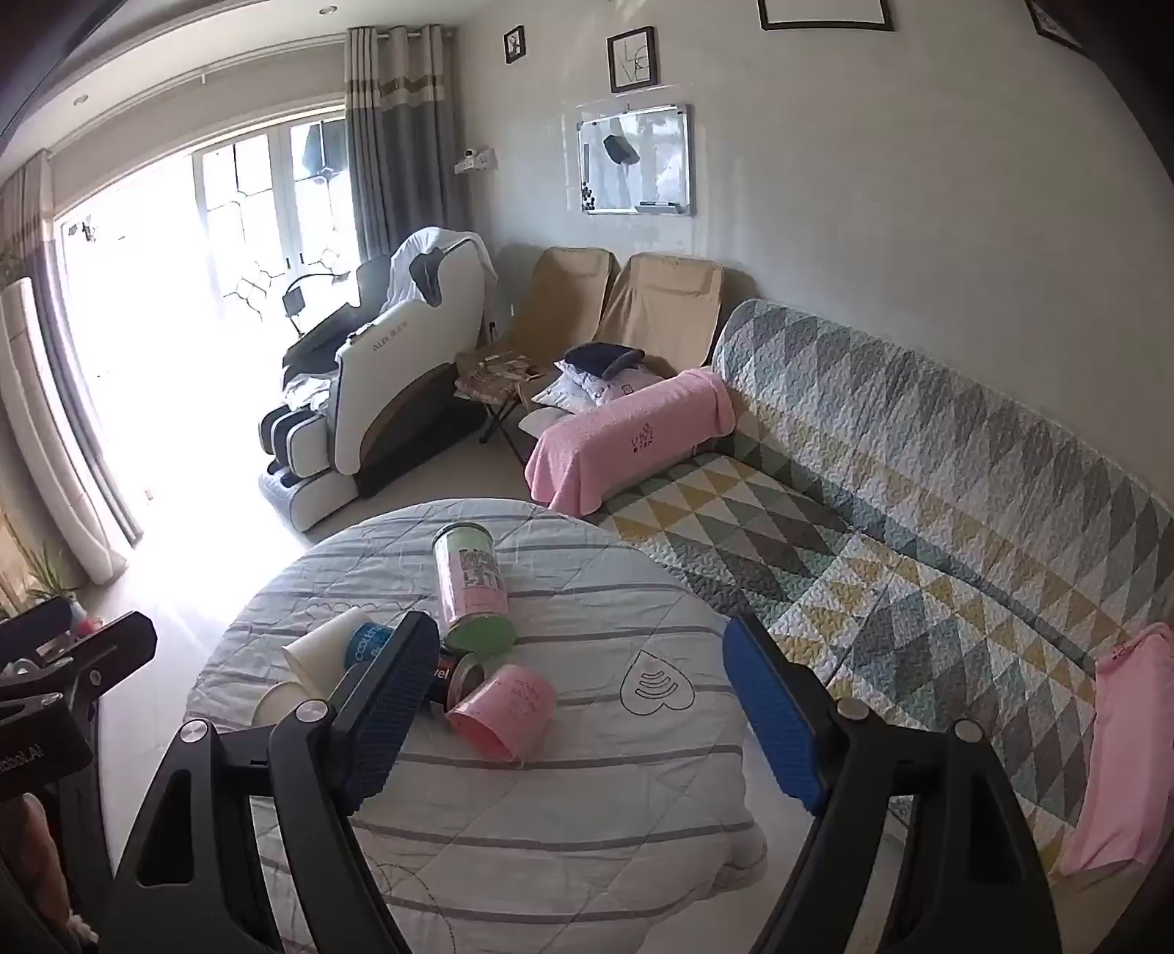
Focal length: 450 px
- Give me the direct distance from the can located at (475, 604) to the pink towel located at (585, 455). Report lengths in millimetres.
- 665 millimetres
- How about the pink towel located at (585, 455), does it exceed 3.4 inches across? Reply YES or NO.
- YES
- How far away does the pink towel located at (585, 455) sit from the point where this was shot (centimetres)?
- 100.4 centimetres
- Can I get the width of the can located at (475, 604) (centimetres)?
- 6.1 centimetres
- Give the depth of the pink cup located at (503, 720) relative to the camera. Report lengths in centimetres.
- 29.1 centimetres
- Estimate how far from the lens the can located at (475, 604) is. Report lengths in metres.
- 0.376 metres
